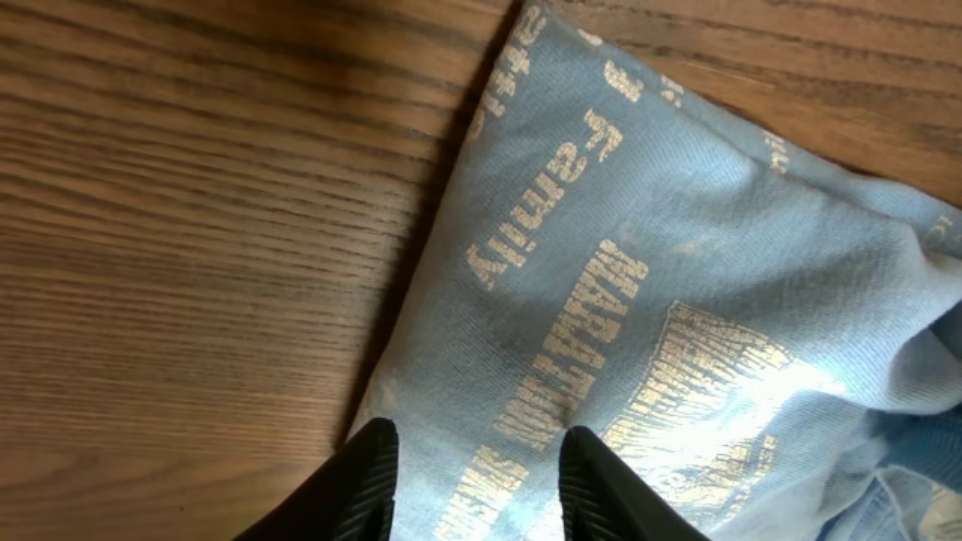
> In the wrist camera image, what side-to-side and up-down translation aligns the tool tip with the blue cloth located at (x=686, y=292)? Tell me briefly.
About 1.9 inches to the right and 0.7 inches up.
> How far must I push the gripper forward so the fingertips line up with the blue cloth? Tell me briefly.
1.1 inches more.
